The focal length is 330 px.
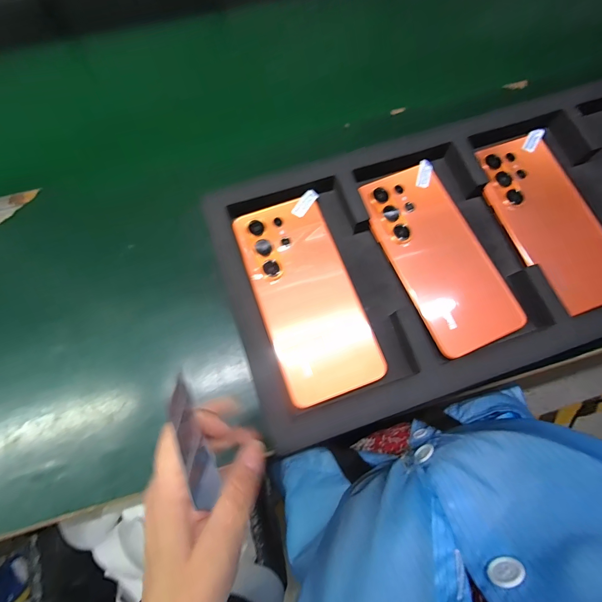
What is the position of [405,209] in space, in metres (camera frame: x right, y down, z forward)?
(0.095, -0.083, 0.297)

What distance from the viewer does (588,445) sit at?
0.260m

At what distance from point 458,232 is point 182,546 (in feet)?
0.995

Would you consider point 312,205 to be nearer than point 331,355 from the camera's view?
No

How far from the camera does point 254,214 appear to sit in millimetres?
292

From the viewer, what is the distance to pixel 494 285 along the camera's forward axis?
0.280 m

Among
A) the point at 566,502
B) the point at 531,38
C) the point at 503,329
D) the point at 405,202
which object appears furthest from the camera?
the point at 531,38

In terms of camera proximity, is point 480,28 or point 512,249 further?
point 480,28

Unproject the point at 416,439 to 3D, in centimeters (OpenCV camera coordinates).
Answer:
(15.1, 18.1, 43.3)

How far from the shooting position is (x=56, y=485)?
339 millimetres

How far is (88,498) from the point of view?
0.334 metres

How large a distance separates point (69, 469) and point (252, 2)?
1426mm

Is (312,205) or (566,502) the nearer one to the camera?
(566,502)

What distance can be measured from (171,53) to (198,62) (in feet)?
0.251

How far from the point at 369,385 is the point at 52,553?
1.752 feet

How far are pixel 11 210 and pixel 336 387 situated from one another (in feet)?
1.561

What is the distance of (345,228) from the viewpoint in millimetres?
303

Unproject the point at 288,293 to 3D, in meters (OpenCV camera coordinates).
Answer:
(-0.010, -0.006, 0.274)

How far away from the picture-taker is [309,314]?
27.1 centimetres

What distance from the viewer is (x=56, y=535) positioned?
1.554 feet

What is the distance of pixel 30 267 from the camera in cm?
50.7

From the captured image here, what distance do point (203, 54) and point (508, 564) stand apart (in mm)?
1272

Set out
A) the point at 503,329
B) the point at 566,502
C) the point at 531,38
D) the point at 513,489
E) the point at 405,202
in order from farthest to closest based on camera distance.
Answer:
the point at 531,38 → the point at 405,202 → the point at 503,329 → the point at 513,489 → the point at 566,502
